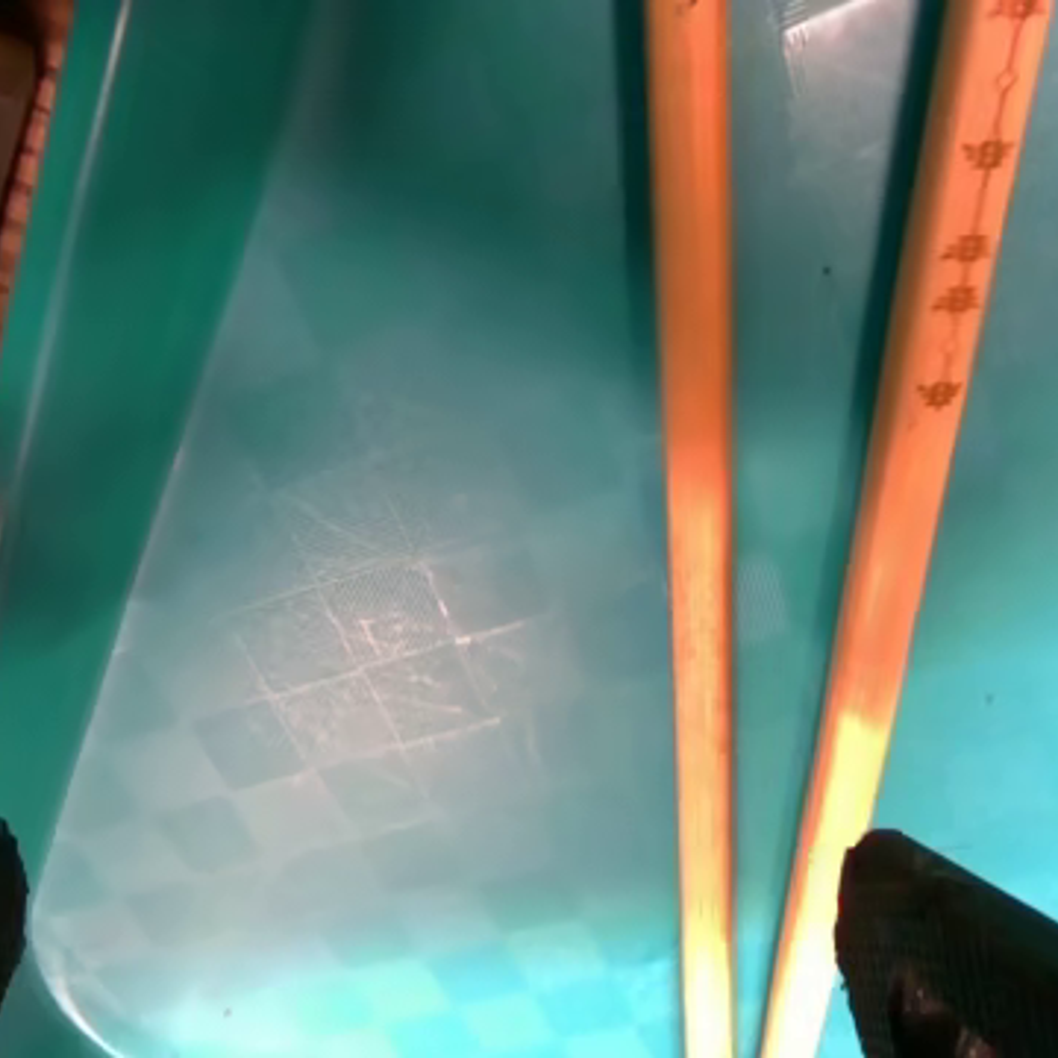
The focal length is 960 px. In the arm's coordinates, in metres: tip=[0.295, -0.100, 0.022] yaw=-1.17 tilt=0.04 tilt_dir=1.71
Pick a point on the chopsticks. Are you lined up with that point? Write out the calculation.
Chopsticks: at (695, 530)
Where the gripper would land: (435, 709)
Gap right in the picture ≈ 0.028 m
Gap up in the picture ≈ 0.027 m
Picture right, in the arm's axes = (cos(yaw), sin(yaw)) = (cos(-1.17), sin(-1.17)) = (0.390, -0.921)
Picture up, in the arm's axes = (-sin(yaw), cos(yaw)) = (0.921, 0.390)
Move = gap right × picture right + gap up × picture up = 0.028 × (0.390, -0.921) + 0.027 × (0.921, 0.390) = (0.036, -0.015) m
New position = tip + move = (0.295, -0.100) + (0.036, -0.015) = (0.331, -0.115) m
Length of the move = √(0.036² + (-0.015)²) = 0.039 m
Lined up (within 0.02 m)? 0.039 ≥ 0.02, so no
